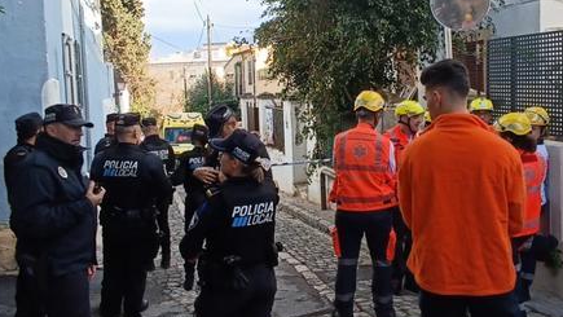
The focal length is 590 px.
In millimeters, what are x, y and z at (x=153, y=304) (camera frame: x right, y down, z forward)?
(-1212, 1385, 5875)

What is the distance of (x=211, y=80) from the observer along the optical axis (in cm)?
3556

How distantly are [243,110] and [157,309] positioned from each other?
18233 mm

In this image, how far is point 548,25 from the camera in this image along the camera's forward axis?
7878 mm

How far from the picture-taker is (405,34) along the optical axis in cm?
856

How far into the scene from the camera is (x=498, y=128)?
505 cm

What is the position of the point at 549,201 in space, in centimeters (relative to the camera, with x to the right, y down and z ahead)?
(252, 40, 545)

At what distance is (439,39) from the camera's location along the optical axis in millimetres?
8716

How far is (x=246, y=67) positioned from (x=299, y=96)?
19872 mm

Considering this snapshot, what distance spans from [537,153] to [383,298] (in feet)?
5.79

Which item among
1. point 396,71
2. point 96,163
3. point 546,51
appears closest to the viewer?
point 96,163

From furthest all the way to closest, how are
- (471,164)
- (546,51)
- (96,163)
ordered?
(546,51), (96,163), (471,164)

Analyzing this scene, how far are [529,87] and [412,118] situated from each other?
4.56 feet

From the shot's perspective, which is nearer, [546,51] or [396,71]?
[546,51]

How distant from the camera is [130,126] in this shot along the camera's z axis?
16.0 feet

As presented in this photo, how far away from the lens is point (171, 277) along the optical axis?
6852 mm

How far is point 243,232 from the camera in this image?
10.6 ft

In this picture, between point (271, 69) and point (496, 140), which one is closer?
point (496, 140)

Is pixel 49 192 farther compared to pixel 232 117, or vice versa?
pixel 232 117

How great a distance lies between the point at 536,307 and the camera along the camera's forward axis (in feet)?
17.2

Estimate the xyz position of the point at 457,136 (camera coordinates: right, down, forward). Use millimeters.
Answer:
(882, -112, 2904)

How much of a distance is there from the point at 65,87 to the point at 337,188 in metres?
4.80

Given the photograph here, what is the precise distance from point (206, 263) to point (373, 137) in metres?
2.26
